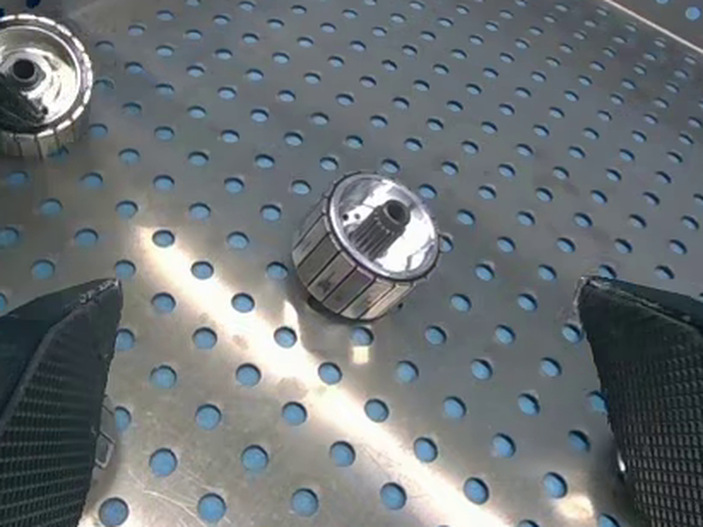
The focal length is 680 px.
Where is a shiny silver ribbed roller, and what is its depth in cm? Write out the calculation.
Pixel: (366, 242)
Endpoints: (313, 298), (416, 195)
Apparent size = √((416 − 313)² + (298 − 195)²) = 146 px
Real size ≈ 4.9 cm
Distance = focal length × real size ÷ apparent size = 680 × 4.9 ÷ 146 = 22.8 cm
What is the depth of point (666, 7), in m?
0.403
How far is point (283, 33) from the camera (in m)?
0.331
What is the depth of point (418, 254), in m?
0.216
